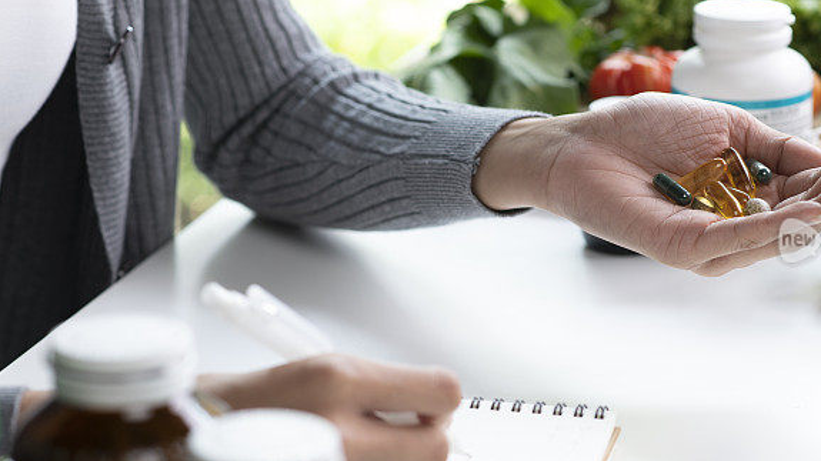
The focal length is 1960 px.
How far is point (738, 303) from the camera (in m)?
1.16
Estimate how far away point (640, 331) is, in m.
1.12
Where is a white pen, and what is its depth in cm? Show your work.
Position in the image: (279, 330)
Edges: (204, 284), (419, 421)
Apparent size = √((419 − 204)² + (421 − 284)²) = 255 px
Actual size ≈ 11.4 cm
Distance = focal length × actual size ÷ apparent size = 1960 × 11.4 ÷ 255 = 87.6 cm
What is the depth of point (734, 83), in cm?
124.1
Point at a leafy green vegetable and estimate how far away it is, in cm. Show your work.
Position in the image: (520, 47)
Edges: (406, 82), (614, 33)
Apparent size = √((614 − 406)² + (82 − 33)²) = 214 px
Actual size ≈ 16.6 cm
Distance = focal length × actual size ÷ apparent size = 1960 × 16.6 ÷ 214 = 152.0 cm
